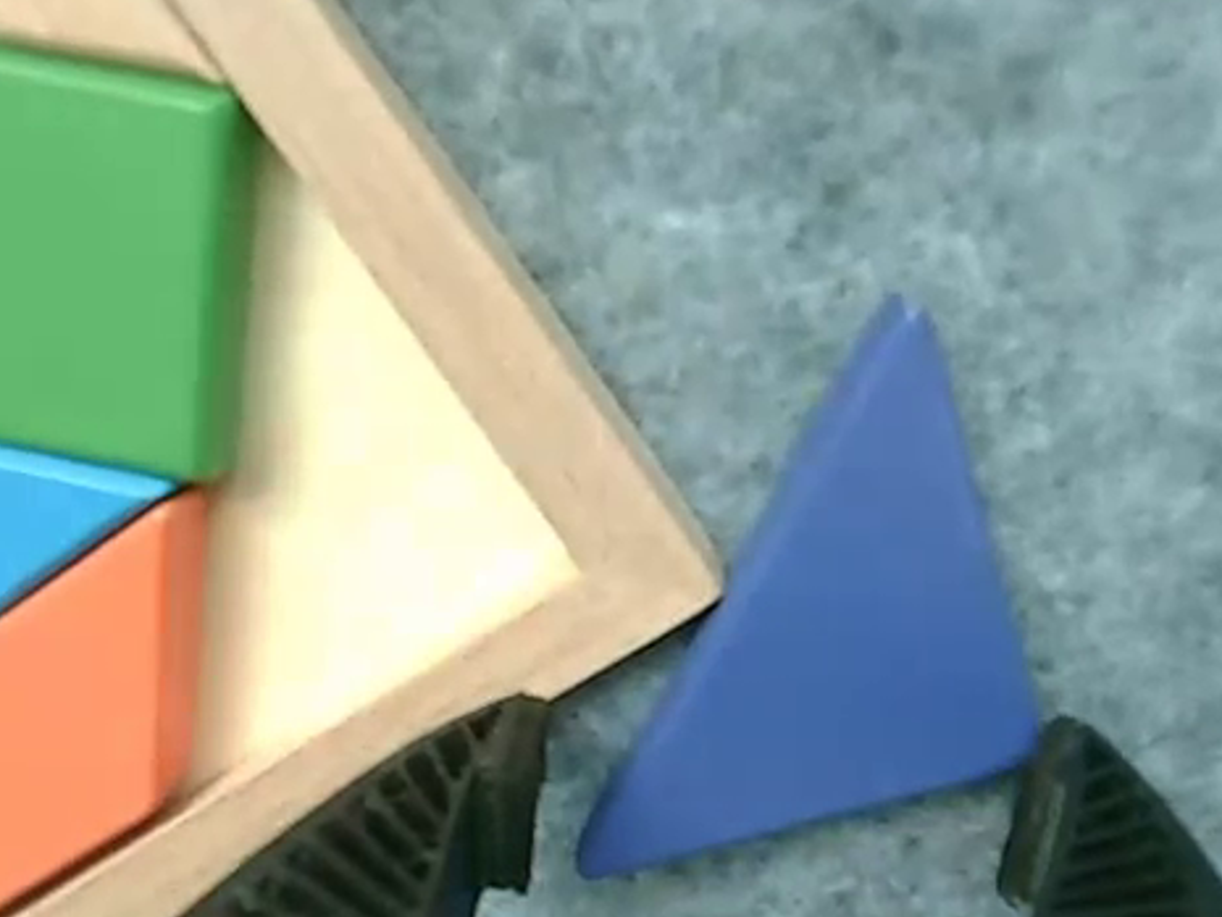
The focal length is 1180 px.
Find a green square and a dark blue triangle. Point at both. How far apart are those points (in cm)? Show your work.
Green square: pixel (45, 219), depth ≈ 9.8 cm
Dark blue triangle: pixel (852, 679), depth ≈ 10.4 cm
Gap in the image plane ≈ 7.8 cm
Depth gap = 10.4 − 9.8 = 0.6 cm
Total distance = √(gap in the image plane² + depth gap²) = √(7.8² + 0.6²) = 7.8 cm
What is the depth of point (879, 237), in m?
0.095
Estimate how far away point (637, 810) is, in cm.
11.1
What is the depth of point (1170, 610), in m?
0.104
